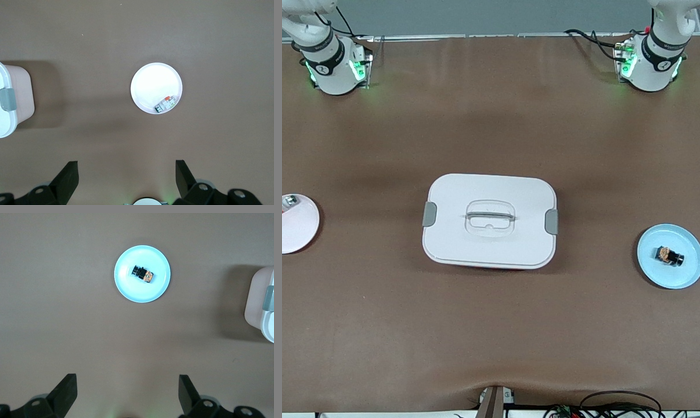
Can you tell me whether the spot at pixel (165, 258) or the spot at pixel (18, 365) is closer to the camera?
the spot at pixel (165, 258)
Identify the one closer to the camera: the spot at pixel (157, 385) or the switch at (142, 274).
the switch at (142, 274)
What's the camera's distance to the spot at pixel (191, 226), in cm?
~55.6 cm
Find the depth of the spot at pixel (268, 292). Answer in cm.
~43.5 cm
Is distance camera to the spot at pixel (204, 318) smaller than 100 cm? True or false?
true
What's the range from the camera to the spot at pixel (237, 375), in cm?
~63.2 cm
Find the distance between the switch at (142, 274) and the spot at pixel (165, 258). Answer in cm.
~9.2 cm
